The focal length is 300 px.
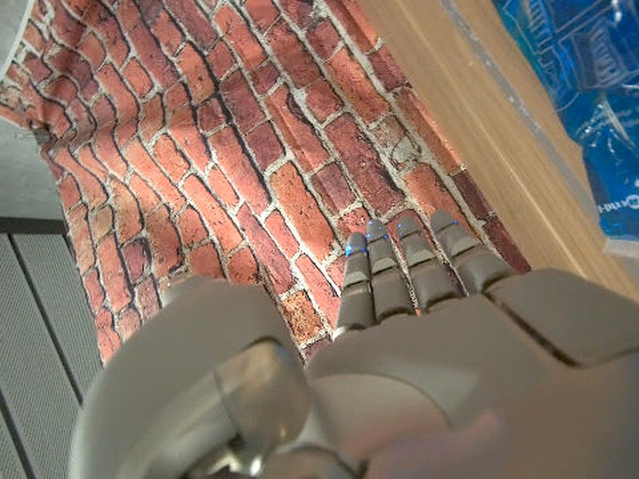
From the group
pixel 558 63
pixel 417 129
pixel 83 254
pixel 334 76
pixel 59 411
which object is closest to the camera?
pixel 558 63

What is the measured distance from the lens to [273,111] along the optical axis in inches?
23.78

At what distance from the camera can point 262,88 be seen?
62.9cm

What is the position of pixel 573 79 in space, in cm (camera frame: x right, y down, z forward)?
(14.1, -8.2, 15.3)

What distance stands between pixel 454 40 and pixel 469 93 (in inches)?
2.26

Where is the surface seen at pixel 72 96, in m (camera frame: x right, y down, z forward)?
(-0.651, -0.349, 0.867)

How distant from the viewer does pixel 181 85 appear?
0.75 meters

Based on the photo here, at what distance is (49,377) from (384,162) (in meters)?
1.36

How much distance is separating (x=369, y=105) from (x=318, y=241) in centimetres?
25.1

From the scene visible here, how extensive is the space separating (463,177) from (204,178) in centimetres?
52.2

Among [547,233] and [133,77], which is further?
[133,77]

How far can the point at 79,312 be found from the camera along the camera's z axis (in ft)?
4.34

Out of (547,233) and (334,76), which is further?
(334,76)

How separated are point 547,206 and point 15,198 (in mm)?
1769

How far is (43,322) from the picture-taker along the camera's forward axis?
121.9cm

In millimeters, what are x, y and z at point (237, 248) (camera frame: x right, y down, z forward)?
(-173, 18, 660)

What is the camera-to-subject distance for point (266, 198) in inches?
22.64

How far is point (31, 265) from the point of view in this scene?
1.31m

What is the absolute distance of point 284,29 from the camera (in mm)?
651

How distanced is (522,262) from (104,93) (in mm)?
1036

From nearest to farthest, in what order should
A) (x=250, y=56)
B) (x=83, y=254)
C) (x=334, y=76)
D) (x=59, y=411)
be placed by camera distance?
(x=334, y=76), (x=250, y=56), (x=83, y=254), (x=59, y=411)

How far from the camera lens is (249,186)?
591 mm

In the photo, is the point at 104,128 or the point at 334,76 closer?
the point at 334,76
